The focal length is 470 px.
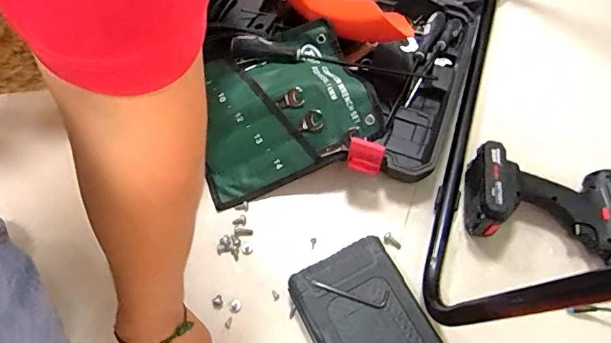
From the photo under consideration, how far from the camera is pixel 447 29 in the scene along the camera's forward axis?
27.61 inches

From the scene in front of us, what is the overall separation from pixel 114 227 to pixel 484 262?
42.0cm

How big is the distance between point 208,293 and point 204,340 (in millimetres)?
96

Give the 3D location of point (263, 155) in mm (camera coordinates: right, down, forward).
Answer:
(-53, -21, 602)

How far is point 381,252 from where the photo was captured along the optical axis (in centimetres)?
52.9

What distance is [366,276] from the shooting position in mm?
517

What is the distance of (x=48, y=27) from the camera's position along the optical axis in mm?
190

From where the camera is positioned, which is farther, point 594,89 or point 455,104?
point 594,89

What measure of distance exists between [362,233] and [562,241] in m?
0.25

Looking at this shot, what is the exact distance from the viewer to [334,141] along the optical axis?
58.1 centimetres

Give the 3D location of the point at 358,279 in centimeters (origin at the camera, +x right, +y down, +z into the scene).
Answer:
(5.9, 12.0, 51.6)

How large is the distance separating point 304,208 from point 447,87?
27.0 centimetres

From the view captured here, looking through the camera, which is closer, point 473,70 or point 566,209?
point 566,209

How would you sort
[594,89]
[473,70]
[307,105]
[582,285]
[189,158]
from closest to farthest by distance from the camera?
[189,158] < [582,285] < [307,105] < [473,70] < [594,89]

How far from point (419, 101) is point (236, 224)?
1.052ft

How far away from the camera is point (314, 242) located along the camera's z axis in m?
0.58

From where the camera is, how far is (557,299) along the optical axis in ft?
1.12

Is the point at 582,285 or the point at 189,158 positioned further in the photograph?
the point at 582,285

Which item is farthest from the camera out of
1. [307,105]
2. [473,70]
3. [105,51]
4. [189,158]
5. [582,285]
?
[473,70]

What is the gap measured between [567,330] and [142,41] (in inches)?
21.17

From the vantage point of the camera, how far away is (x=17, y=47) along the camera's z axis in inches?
16.83

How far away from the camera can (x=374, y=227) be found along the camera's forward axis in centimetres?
58.4

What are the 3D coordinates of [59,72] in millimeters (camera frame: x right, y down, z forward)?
(-108, -44, 213)
